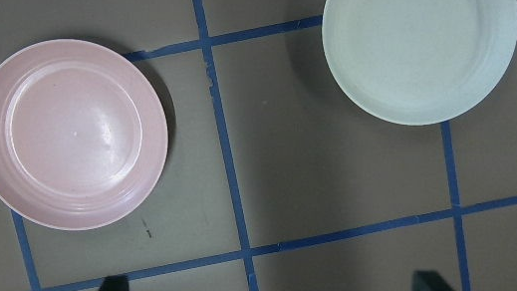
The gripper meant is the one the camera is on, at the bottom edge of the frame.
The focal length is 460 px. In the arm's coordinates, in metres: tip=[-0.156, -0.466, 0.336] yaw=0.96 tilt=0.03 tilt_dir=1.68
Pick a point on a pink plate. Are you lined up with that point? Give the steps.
Pink plate: at (71, 134)
Where the gripper would land: (238, 139)
Gap right in the image ≈ -0.183 m
Gap up in the image ≈ 0.011 m
Image right, in the arm's axes = (cos(yaw), sin(yaw)) = (cos(0.96), sin(0.96)) = (0.574, 0.819)
Image up, in the arm's axes = (-sin(yaw), cos(yaw)) = (-0.819, 0.574)
Move = gap right × image right + gap up × image up = -0.183 × (0.574, 0.819) + 0.011 × (-0.819, 0.574) = (-0.114, -0.144) m
New position = tip + move = (-0.156, -0.466) + (-0.114, -0.144) = (-0.270, -0.610) m
Length of the move = √((-0.114)² + (-0.144)²) = 0.184 m
Lined up (within 0.02 m)? 0.184 ≥ 0.02, so no
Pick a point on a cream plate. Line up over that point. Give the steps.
Cream plate: at (420, 23)
Where the gripper would land: (238, 139)
Gap right in the image ≈ 0.196 m
Gap up in the image ≈ 0.121 m
Image right, in the arm's axes = (cos(yaw), sin(yaw)) = (cos(0.96), sin(0.96)) = (0.574, 0.819)
Image up, in the arm's axes = (-sin(yaw), cos(yaw)) = (-0.819, 0.574)
Move = gap right × image right + gap up × image up = 0.196 × (0.574, 0.819) + 0.121 × (-0.819, 0.574) = (0.013, 0.230) m
New position = tip + move = (-0.156, -0.466) + (0.013, 0.230) = (-0.143, -0.236) m
Length of the move = √(0.013² + 0.230²) = 0.230 m
Lined up already (within 0.02 m)? 0.230 ≥ 0.02, so no
